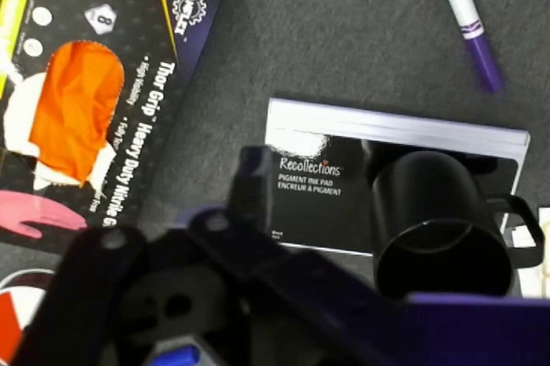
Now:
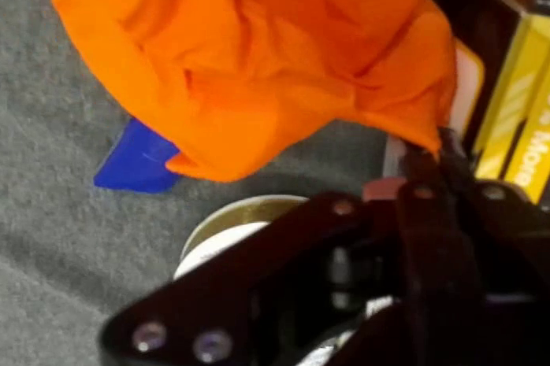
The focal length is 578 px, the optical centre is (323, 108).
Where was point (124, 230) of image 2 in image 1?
out of view
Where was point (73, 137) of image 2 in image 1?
out of view
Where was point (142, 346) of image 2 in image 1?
on the gripper
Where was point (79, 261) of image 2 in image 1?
out of view
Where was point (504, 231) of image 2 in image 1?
on the gripper
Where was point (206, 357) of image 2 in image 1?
on the gripper
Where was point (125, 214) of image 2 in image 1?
out of view
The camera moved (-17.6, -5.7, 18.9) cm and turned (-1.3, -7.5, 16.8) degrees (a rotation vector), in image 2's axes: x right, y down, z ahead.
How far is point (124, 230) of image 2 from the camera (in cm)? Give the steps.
In image 1: out of view, so can't triangulate
Depth: about 27.5 cm
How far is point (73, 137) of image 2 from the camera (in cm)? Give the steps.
In image 1: out of view, so can't triangulate
Depth: about 25.7 cm
